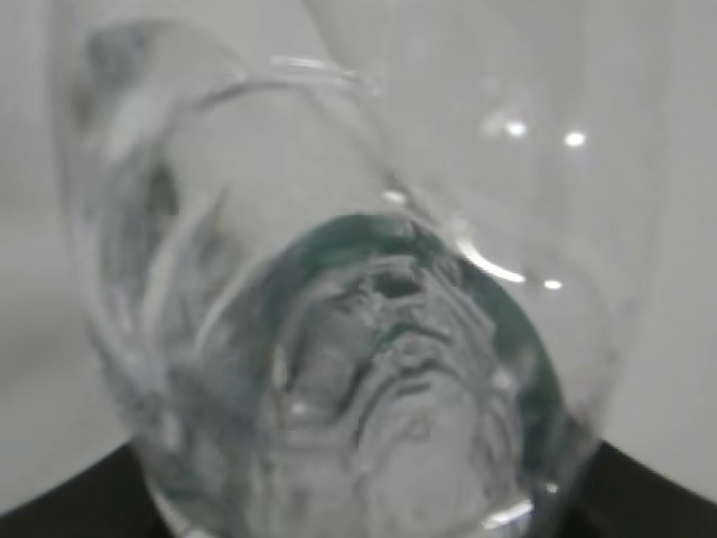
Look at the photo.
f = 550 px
**Question:** What's the depth to point (x=29, y=421) in mm? Digits only.
**Answer:** 170

**Question:** please estimate depth for point (x=11, y=464)
(Unit: mm) Digits only.
**Answer:** 161

**Question:** How far away from the viewer does point (x=641, y=22) sit in mm? Digits only.
**Answer:** 356

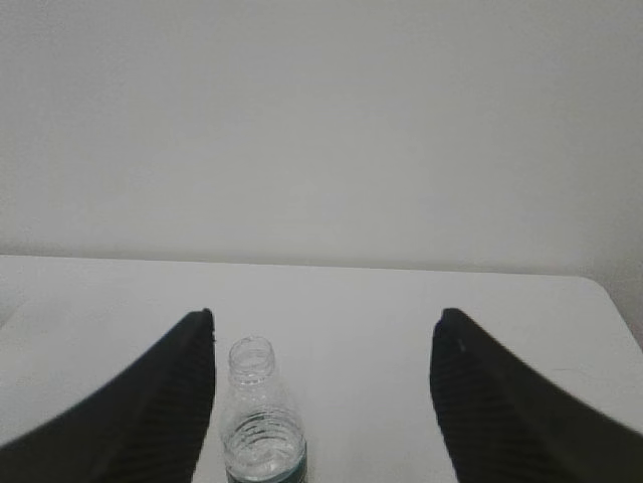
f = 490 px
**Question:** What's the depth to point (x=46, y=246) in mm? Digits only.
**Answer:** 709

**Question:** please estimate depth for point (x=179, y=308)
(Unit: mm) Digits only.
**Answer:** 604

**Question:** How far away from the viewer does point (x=399, y=112) sit in mm? Digits only.
**Answer:** 554

